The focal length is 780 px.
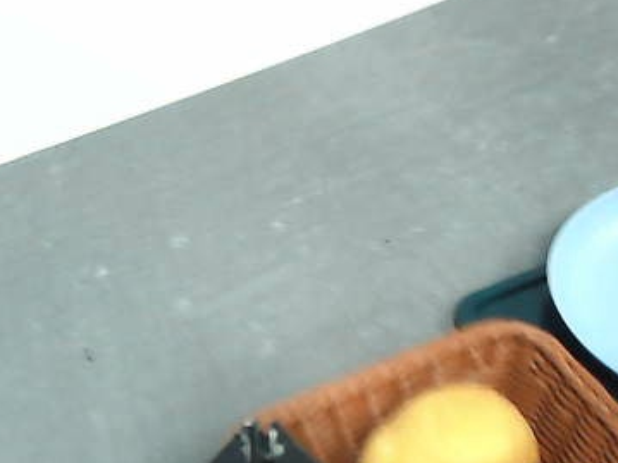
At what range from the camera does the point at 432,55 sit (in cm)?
77.5

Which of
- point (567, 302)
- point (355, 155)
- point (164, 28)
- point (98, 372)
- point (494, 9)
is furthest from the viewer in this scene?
point (494, 9)

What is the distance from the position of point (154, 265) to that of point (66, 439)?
0.532ft

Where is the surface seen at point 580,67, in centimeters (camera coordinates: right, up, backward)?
(24.0, 14.3, -72.5)

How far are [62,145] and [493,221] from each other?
41.4cm

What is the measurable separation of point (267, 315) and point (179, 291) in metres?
0.08

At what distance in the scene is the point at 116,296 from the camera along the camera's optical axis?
591mm

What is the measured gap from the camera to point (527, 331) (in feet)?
1.43

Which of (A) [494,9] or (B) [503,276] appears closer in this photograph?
(B) [503,276]

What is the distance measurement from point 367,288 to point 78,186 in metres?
0.30

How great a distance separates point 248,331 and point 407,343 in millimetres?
111

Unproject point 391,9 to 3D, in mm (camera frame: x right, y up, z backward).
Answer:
(84, 226, -830)

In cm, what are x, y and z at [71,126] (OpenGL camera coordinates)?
(-22.8, 10.1, -75.0)

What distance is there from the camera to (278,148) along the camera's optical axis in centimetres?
70.2

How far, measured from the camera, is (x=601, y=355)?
1.538 ft

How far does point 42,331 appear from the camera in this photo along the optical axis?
0.57 m

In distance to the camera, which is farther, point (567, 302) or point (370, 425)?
point (567, 302)

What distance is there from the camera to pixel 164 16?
28.54 inches

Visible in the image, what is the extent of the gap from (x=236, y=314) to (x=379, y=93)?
0.939 feet

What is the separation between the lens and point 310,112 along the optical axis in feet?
2.41

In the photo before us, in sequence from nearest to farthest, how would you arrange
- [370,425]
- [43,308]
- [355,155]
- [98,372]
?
1. [370,425]
2. [98,372]
3. [43,308]
4. [355,155]

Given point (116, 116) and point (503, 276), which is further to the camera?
point (116, 116)

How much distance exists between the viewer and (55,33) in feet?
2.27
